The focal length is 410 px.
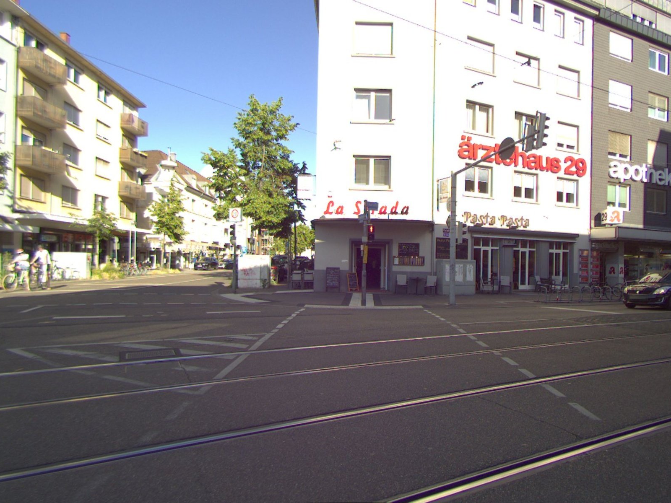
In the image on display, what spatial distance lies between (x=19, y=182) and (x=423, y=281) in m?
27.0

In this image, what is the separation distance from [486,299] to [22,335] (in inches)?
596

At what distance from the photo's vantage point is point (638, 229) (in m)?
23.4

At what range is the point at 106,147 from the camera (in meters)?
37.8

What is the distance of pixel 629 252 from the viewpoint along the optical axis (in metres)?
31.9

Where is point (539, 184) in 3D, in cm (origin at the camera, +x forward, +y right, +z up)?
(2260, 1141, 361)

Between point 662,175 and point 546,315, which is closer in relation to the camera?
point 546,315

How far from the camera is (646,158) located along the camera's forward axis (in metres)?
26.8

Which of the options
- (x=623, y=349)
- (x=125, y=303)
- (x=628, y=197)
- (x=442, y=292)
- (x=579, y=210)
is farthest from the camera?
(x=628, y=197)

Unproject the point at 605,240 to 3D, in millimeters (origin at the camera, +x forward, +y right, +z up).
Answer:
(24832, 16788, 655)

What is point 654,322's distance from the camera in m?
10.2

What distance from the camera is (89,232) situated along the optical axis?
3540 cm

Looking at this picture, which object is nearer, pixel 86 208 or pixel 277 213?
pixel 277 213

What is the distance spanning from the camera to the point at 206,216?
6423 centimetres

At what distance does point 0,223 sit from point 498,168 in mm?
28058

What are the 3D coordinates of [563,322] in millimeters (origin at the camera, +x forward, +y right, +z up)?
(10106, 5734, -1722)

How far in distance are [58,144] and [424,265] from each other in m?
28.6

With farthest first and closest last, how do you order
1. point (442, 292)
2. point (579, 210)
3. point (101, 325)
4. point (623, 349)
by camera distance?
point (579, 210) → point (442, 292) → point (101, 325) → point (623, 349)

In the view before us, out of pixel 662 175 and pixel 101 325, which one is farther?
pixel 662 175

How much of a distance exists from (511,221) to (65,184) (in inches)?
1263

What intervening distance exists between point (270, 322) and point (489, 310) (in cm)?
722

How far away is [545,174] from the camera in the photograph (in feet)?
74.8

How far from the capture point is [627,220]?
25.4 meters
